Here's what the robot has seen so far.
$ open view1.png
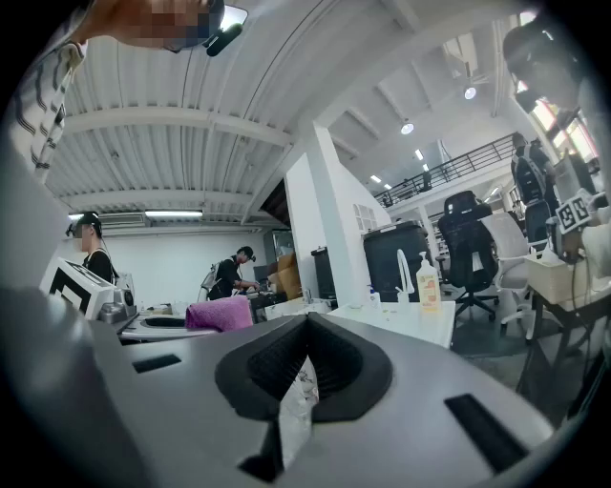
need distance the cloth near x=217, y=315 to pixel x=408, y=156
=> Approx. 7.19m
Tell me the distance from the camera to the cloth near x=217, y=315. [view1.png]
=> Approx. 0.13m
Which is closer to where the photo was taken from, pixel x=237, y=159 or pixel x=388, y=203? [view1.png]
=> Pixel x=237, y=159
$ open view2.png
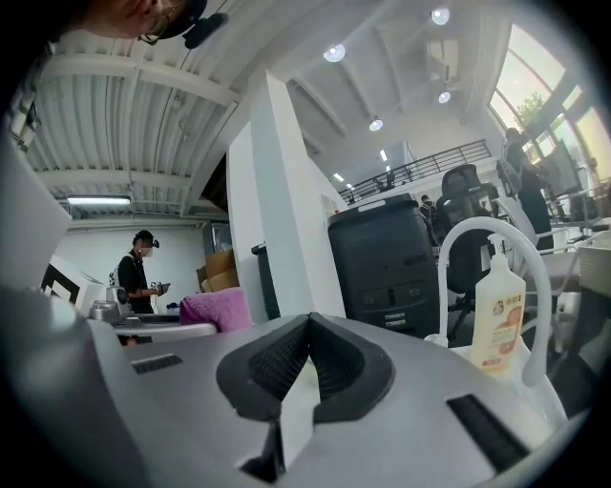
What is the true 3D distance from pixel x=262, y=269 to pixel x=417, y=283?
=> Approx. 1.14m
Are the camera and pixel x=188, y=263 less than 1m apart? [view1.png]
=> No
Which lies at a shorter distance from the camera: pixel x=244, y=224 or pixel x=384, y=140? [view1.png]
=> Pixel x=244, y=224
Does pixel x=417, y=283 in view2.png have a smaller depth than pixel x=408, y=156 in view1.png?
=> Yes
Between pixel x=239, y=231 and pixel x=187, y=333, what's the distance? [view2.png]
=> Approx. 1.45m
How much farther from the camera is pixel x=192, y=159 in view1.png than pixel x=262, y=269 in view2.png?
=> 0.47m
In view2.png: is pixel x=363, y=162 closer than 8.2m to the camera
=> Yes
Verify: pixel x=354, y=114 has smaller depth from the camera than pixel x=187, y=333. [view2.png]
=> No
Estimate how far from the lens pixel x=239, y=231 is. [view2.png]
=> Approx. 1.41m
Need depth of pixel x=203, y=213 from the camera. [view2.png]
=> Approx. 2.98m
